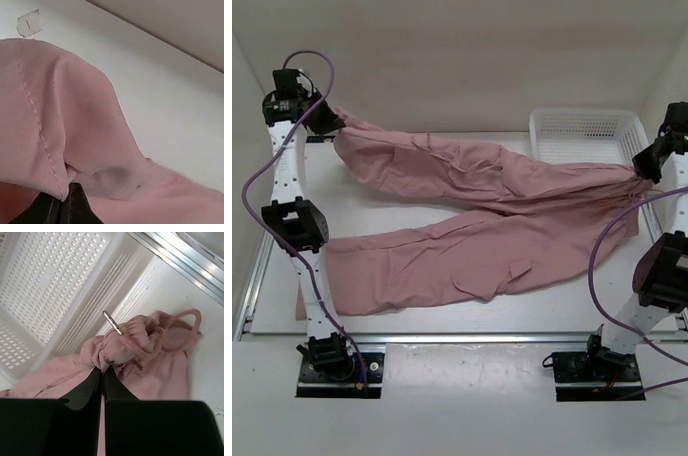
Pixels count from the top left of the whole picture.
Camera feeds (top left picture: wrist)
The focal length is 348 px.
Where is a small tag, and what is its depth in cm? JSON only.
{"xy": [29, 22], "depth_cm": 35.5}
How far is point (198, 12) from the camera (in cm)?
35.3
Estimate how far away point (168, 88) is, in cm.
46.4
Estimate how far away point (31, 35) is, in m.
0.358
